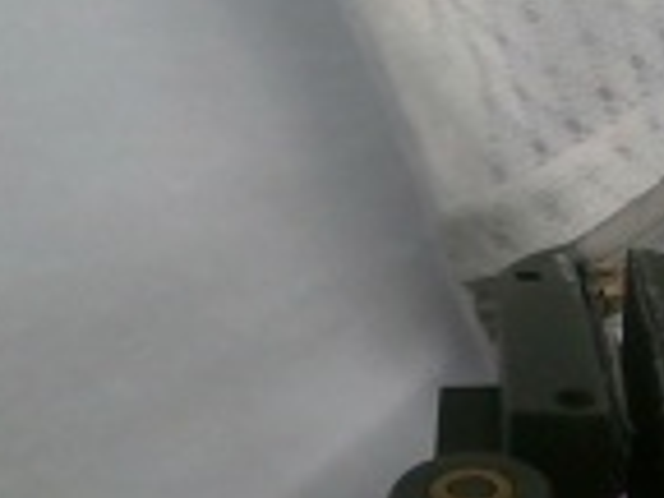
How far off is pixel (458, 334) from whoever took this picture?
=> 13.4 centimeters
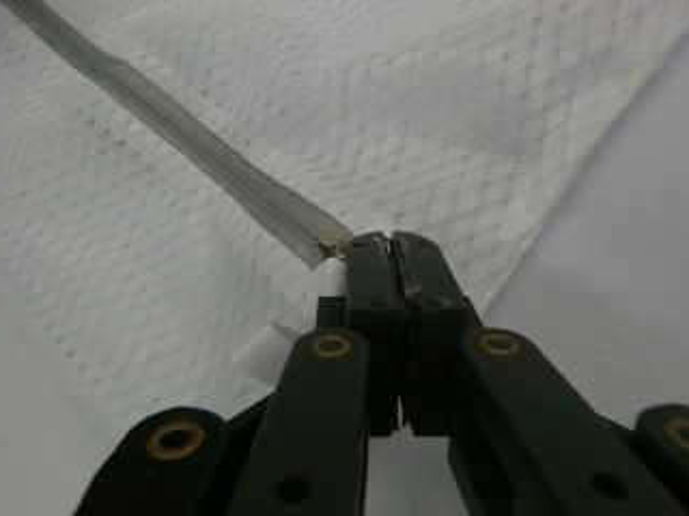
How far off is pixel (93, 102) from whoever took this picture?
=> 18.6 centimeters
